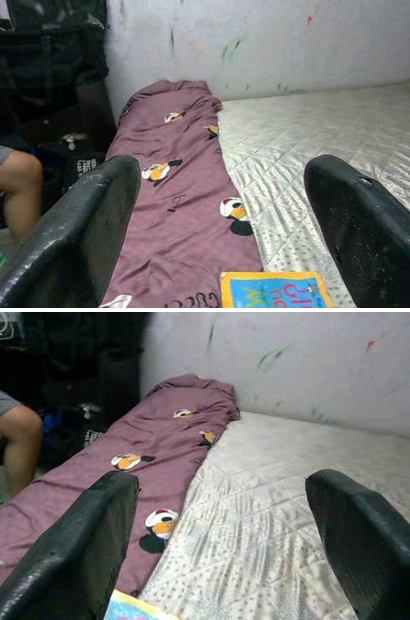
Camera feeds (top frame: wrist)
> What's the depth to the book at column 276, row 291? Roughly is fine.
Looks like 17 inches.
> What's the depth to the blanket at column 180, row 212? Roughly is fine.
Looks like 25 inches.
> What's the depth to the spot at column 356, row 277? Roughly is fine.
Looks like 3 inches.
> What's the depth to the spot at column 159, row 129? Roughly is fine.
Looks like 42 inches.
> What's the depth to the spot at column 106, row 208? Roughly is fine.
Looks like 3 inches.
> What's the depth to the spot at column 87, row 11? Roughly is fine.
Looks like 46 inches.
